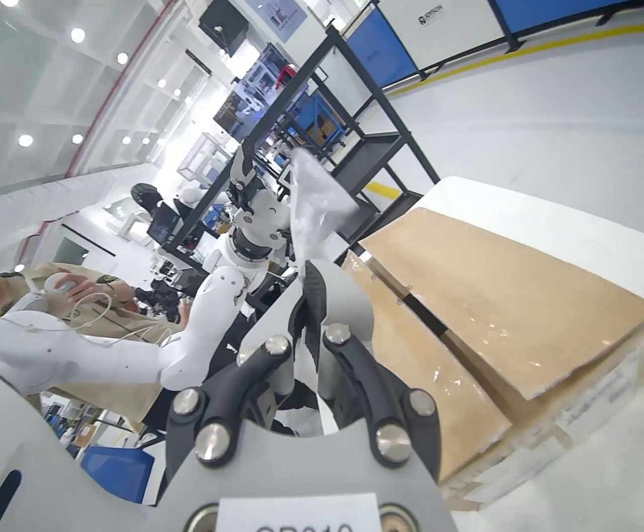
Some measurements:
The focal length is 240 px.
Prompt: Where along the depth axis is the spot at pixel (495, 337), counting from the camera in centimetres? No need to be exact.
Response: The spot at pixel (495, 337) sits about 19 cm away.

Prompt: The spot at pixel (424, 218) and the spot at pixel (261, 26): which one is nearer to the camera?
Response: The closer one is the spot at pixel (424, 218).

Prompt: What depth would a depth sensor at the camera report for the spot at pixel (157, 347) in centimetres? No need to be exact.
Response: Roughly 52 cm.

Prompt: Next, the distance between the spot at pixel (304, 288) and the spot at pixel (424, 218). In centimetres, please. No need to be exact.
Response: It's about 32 cm.

Prompt: Camera-to-spot at pixel (444, 110) range in centimetres? No need to be exact.
Response: I'd say 212 cm.

